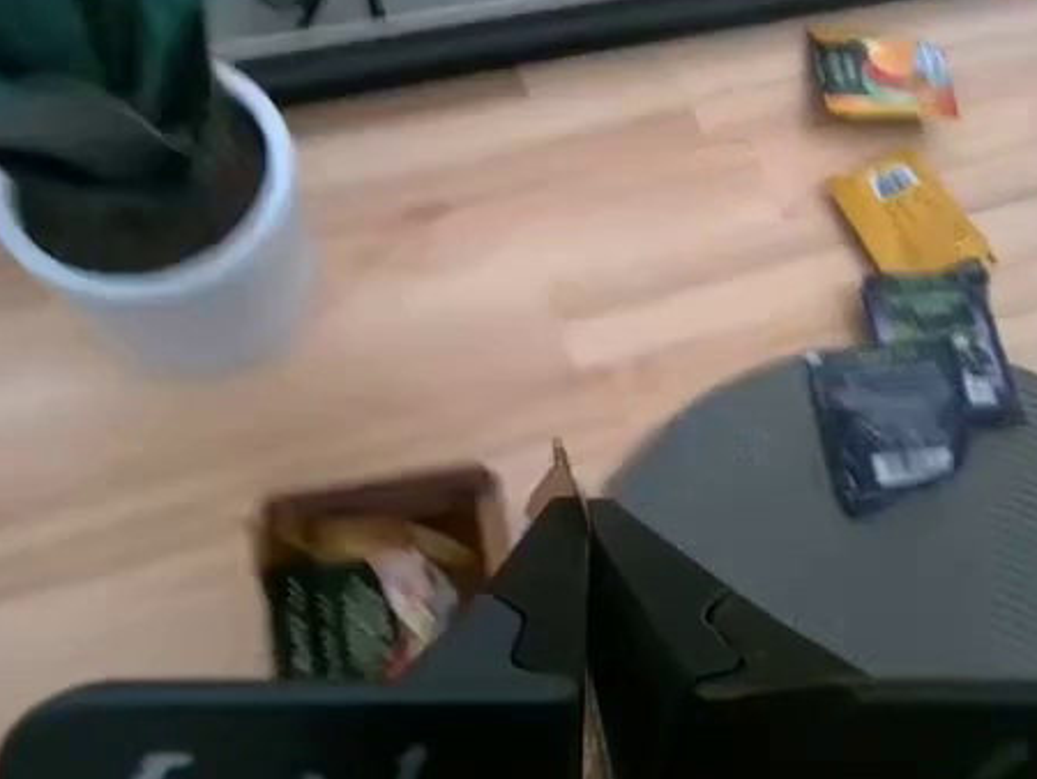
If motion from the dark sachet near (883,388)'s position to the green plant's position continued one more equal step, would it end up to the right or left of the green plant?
left
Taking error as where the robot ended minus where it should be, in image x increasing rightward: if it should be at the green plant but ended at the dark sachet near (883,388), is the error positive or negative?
positive
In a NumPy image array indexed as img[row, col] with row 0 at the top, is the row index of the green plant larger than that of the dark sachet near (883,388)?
no
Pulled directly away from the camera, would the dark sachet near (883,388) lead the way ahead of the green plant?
yes
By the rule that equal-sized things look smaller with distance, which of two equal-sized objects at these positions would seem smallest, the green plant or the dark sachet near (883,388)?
the dark sachet
